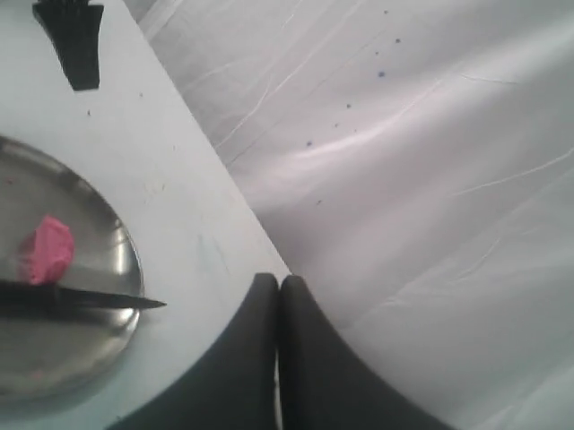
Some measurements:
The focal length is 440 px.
[request] Is the pink dough narrow enough for the robot's fingers, which open to 68 mm? (yes/no)
[reply] Yes.
[request] Horizontal centring check: should the plate at pixel (52, 351) move left or right, with the camera held still?
[reply] right
[request] What is the camera-frame offset (left/right, up/down, forward/back) of the pink dough at pixel (48, 255) relative to the plate at pixel (52, 351)? Answer in mm. Count left and down and forward as positive.
[reply] (24, -74, 39)
